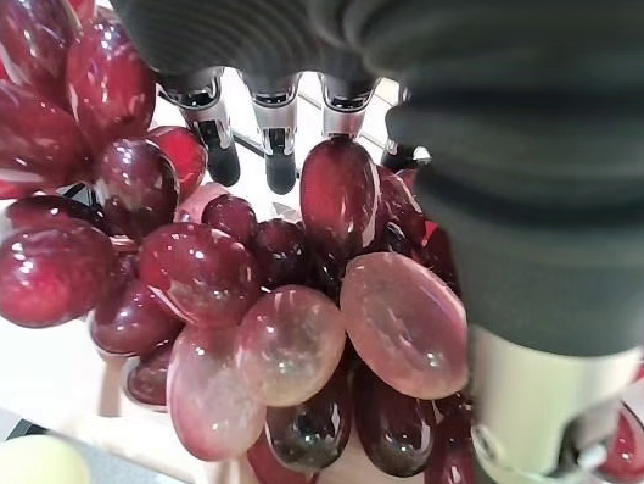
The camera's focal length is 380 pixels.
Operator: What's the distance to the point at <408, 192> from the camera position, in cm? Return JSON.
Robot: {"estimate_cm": 14.0}
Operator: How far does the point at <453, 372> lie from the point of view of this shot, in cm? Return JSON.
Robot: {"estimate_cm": 8.5}
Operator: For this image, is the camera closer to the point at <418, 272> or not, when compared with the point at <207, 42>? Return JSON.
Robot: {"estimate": false}
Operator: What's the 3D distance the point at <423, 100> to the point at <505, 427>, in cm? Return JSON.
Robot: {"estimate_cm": 5.7}
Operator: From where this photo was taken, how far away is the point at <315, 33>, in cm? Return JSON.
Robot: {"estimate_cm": 7.0}
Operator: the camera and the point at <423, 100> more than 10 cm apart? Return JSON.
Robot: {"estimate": false}
